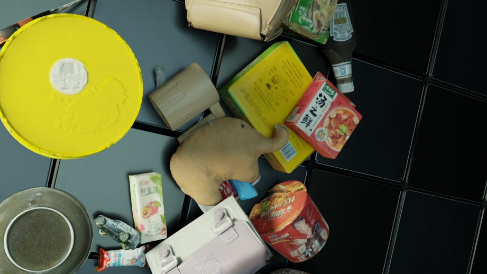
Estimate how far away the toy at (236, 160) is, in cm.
88.5
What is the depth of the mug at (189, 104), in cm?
88.9
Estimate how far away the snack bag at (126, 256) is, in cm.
89.2
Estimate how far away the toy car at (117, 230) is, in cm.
86.2
